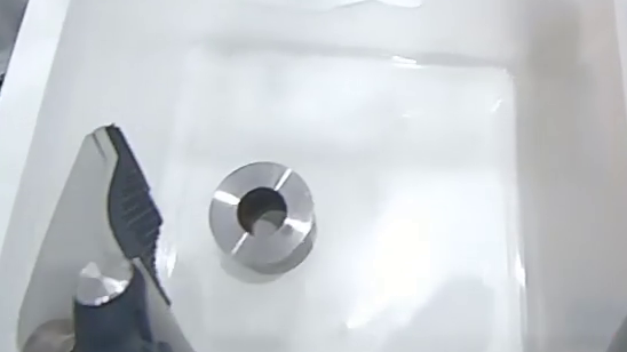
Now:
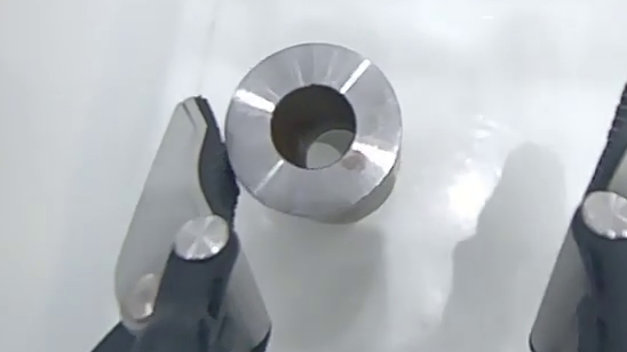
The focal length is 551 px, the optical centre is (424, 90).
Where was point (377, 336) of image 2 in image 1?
[306, 341]
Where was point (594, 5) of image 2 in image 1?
[447, 115]
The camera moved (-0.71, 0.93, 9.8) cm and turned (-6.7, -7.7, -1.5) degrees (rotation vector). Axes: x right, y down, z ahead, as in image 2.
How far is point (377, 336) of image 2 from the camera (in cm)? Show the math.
Same point in image 1: (306, 341)
Lens distortion: small
Without the rotation = (306, 341) rotated by (6.7, 7.7, 1.5) degrees = (380, 261)
Shift in y = 261 - 336 = -75 px
Pixels from centre = 261 - 90 = 171 px
Depth = (focal length * move down - pixels from centre * move ahead) / shift = (551 * 0.93 - 171 * 9.8) / (-75) = (512.43 - 1675.8) / (-75) = -1163.37 / (-75) = 15.5 cm
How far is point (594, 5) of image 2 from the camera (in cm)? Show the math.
Same point in image 1: (447, 115)
Lens distortion: small
Without the rotation = (447, 115) rotated by (6.7, 7.7, 1.5) degrees = (522, 52)
Shift in x = 522 - 594 = -72 px
Pixels from centre = 522 - 424 = 98 px
Depth = (focal length * move right - pixels from centre * move ahead) / shift = (551 * (-0.71) - 98 * 9.8) / (-72) = (-391.21 - 960.4) / (-72) = -1351.61 / (-72) = 18.8 cm
